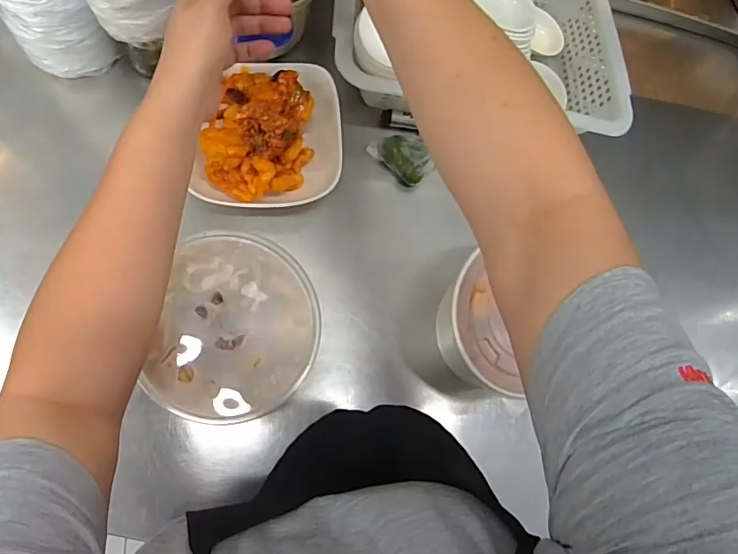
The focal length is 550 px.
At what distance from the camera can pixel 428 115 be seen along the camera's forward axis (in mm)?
288

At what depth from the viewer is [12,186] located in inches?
18.26

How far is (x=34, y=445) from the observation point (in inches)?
8.62

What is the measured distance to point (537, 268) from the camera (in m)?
0.246

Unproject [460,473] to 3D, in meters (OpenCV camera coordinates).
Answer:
(0.054, 0.104, 0.277)

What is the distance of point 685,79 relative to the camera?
2.180ft

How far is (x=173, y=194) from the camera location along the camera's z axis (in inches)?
12.02

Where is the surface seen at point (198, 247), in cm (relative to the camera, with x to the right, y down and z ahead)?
(-13.2, -2.2, 40.7)

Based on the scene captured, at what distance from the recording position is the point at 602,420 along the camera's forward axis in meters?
0.189

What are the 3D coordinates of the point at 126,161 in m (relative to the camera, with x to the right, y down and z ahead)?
(-0.138, -0.066, 0.286)

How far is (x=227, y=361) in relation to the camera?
38.7 centimetres

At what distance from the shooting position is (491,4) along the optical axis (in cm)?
45.7
